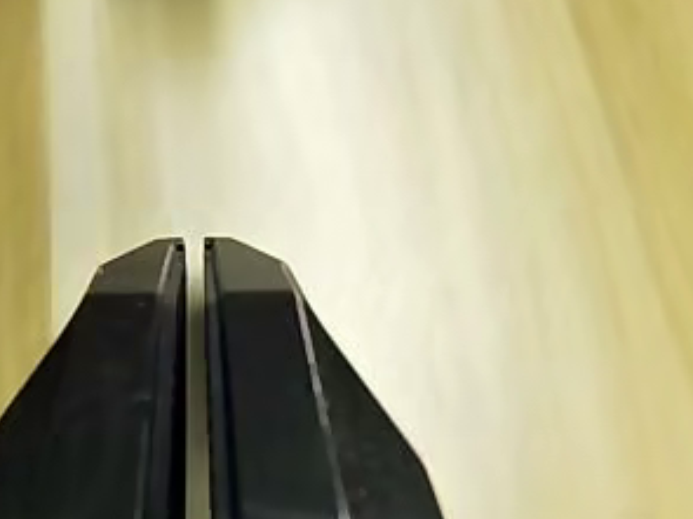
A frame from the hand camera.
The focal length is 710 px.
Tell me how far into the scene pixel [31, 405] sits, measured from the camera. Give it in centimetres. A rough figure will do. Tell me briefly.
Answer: In this image, the depth of pixel [31, 405] is roughly 6 cm.
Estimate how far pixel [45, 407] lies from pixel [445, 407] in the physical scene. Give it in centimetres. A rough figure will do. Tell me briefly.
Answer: Measured point to point, pixel [445, 407] and pixel [45, 407] are 8 cm apart.
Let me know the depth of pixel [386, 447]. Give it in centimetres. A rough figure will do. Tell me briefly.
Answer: Pixel [386, 447] is at a depth of 7 cm.
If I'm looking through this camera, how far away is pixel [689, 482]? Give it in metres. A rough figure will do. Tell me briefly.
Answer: Relative to the camera, pixel [689, 482] sits at a depth of 0.14 m.
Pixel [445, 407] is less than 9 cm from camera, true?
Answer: No
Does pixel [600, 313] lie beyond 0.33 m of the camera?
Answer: No
